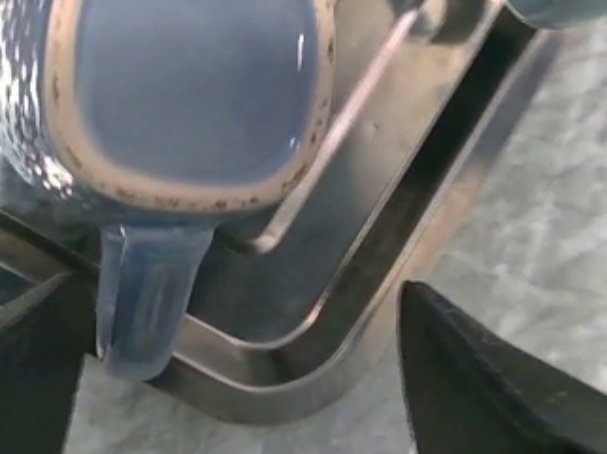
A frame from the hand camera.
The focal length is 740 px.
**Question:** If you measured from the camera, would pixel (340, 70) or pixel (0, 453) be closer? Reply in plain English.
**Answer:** Pixel (0, 453) is nearer.

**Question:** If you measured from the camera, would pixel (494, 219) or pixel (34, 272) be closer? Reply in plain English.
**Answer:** Pixel (34, 272) is nearer.

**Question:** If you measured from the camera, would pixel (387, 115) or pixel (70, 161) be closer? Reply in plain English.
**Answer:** Pixel (70, 161) is nearer.

